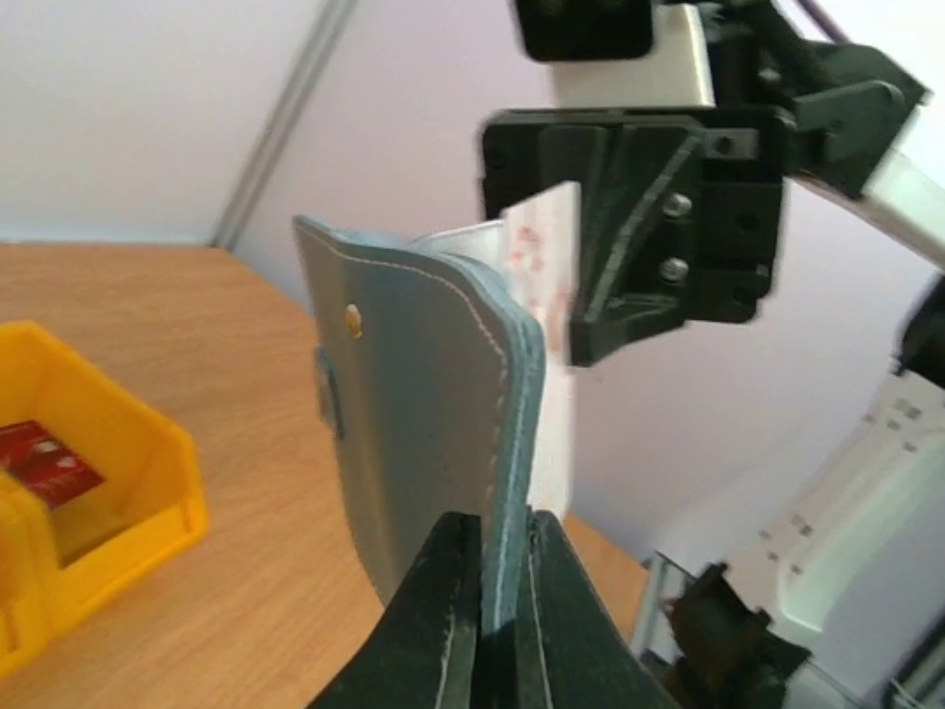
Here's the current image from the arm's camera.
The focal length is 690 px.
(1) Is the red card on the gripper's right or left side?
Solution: Left.
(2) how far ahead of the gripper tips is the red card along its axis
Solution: 25.9 centimetres.
